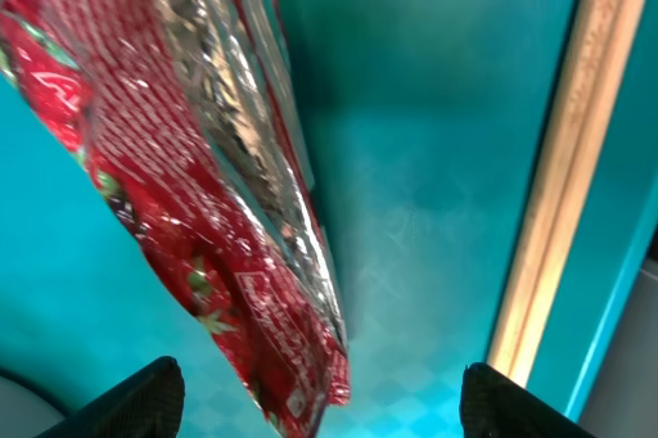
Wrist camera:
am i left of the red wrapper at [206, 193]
No
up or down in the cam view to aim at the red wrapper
Up
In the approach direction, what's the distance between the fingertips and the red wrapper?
Roughly 5 millimetres
